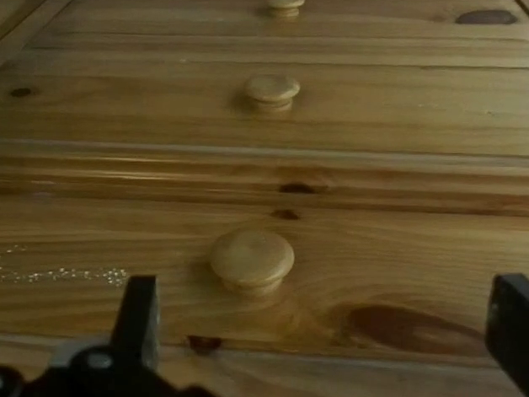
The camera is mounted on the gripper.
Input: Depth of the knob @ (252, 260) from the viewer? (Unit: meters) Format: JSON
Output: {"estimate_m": 0.32}
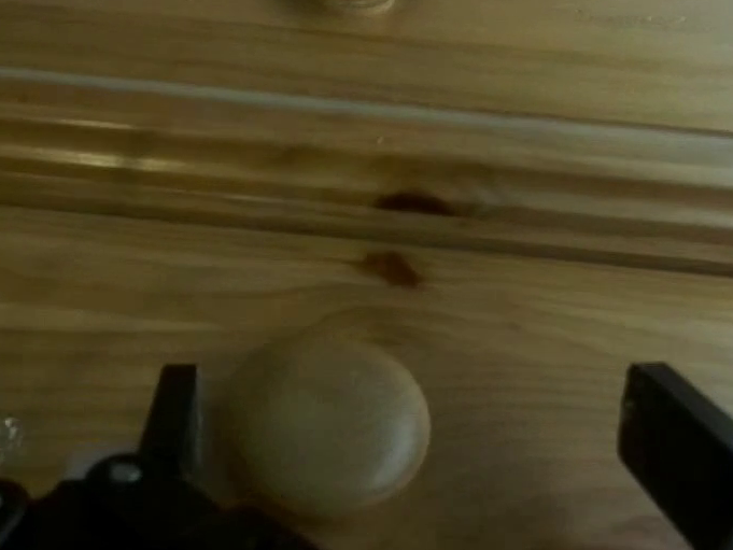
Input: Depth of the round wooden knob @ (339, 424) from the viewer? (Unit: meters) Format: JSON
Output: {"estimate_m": 0.17}
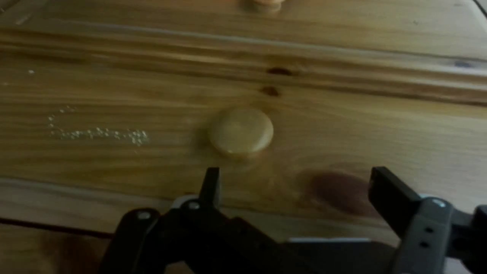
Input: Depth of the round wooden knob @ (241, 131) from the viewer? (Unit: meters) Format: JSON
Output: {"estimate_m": 0.19}
